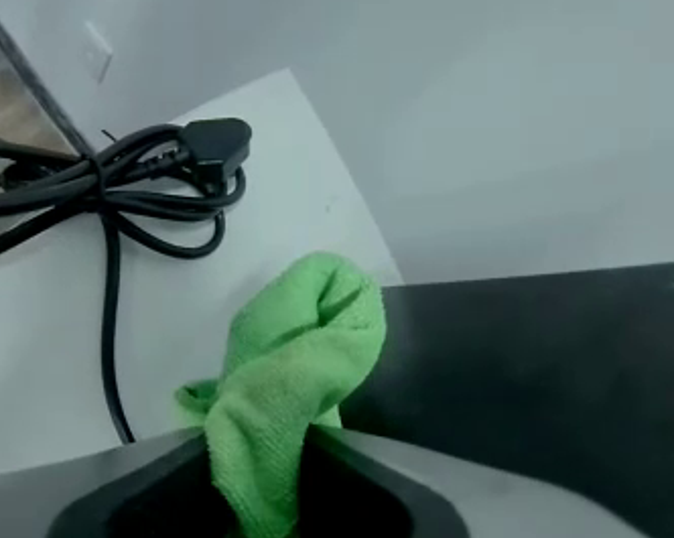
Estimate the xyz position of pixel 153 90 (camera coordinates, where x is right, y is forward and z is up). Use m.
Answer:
(-0.302, 0.427, 0.319)

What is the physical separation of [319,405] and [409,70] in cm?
33.5

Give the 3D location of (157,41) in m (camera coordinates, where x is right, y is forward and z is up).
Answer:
(-0.257, 0.359, 0.360)

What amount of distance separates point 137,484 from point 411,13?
1.270ft

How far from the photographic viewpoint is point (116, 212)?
112mm

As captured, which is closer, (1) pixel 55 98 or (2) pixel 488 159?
(2) pixel 488 159

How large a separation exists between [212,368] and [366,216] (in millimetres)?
207

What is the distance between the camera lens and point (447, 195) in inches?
14.53

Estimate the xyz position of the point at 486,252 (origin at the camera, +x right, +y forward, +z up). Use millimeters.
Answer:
(190, 388, 21)

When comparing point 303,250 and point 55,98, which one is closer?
point 303,250

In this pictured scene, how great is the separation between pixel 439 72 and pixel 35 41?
2.905 feet

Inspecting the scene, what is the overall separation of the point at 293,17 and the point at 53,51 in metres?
0.627

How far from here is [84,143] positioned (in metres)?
0.616

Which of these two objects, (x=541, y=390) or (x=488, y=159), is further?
(x=488, y=159)

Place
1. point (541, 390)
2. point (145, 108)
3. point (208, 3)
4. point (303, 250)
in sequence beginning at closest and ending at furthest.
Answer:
point (541, 390)
point (303, 250)
point (208, 3)
point (145, 108)

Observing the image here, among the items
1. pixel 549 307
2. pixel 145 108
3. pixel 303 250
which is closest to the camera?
pixel 549 307

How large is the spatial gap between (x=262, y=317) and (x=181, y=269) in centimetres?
7.1

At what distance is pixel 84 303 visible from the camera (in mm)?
106

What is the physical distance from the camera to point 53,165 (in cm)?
8.5

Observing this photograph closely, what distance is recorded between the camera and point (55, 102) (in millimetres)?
544

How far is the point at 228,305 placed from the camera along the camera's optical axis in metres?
0.168

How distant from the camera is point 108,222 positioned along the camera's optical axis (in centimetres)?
11.3

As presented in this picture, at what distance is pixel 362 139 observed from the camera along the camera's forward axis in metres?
0.369
